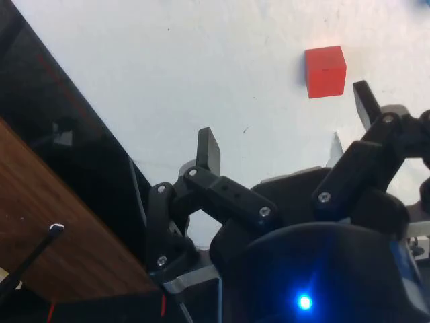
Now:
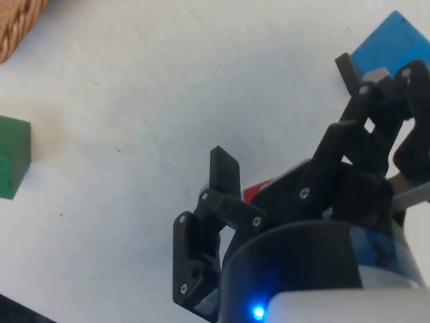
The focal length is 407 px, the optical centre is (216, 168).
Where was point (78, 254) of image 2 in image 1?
[161, 69]
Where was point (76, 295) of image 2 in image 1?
[138, 105]
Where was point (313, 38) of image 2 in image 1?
out of view
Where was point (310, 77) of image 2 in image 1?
out of view
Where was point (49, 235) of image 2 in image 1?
[149, 45]
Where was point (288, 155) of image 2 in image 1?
[348, 30]
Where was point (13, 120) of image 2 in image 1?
out of view
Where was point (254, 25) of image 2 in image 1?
out of view
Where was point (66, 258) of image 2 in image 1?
[151, 69]
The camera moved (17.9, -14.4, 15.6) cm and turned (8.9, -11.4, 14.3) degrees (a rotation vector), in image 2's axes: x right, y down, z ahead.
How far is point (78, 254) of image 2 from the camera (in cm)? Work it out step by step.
Match in image 1: (161, 69)
Lens distortion: small
With the camera's turn undone = (161, 69) rotated by (-8.9, 11.4, -14.3) degrees = (228, 140)
Disparity in x = 228 - 78 = 150 px
Pixels from centre = 228 - 216 = 12 px
Depth = (focal length · move right - pixels from centre · move ahead) / disparity = (407 · 17.9 - 12 · 15.6) / 150 = (7285.3 - 187.2) / 150 = 7098.1 / 150 = 47.3 cm
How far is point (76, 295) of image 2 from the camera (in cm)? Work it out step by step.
Match in image 1: (138, 105)
Lens distortion: small
With the camera's turn undone = (138, 105) rotated by (-8.9, 11.4, -14.3) degrees = (215, 180)
Disparity in x = 215 - 76 = 139 px
Pixels from centre = 215 - 216 = -1 px
Depth = (focal length · move right - pixels from centre · move ahead) / disparity = (407 · 17.9 - (-1) · 15.6) / 139 = (7285.3 - (-15.6)) / 139 = 7300.9 / 139 = 52.5 cm
